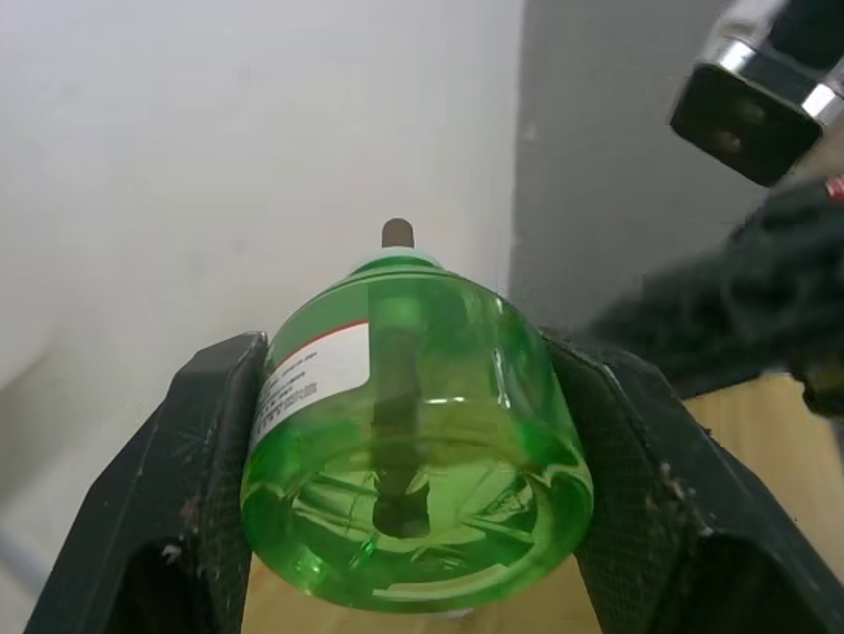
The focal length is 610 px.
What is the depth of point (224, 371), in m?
0.08
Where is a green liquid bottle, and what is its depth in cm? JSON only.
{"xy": [416, 480], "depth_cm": 7.0}
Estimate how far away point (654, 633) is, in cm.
6.4
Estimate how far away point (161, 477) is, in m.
0.06
